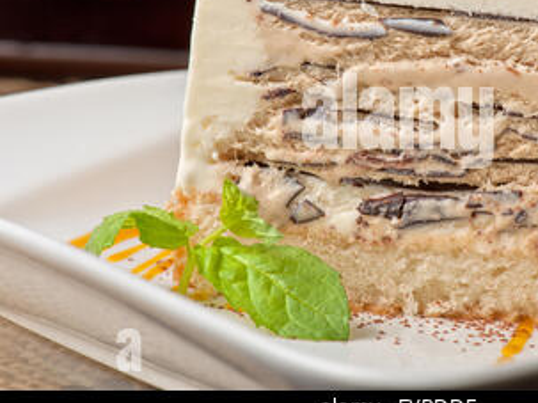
The slice of layered cake at [460, 110] has a depth from the camera of 31 cm.
The segment joining the mint sprig at [245, 267] and the slice of layered cake at [460, 110] has a length of 5 cm.
The estimate for the length of the mint sprig at [245, 267] is 5 cm.
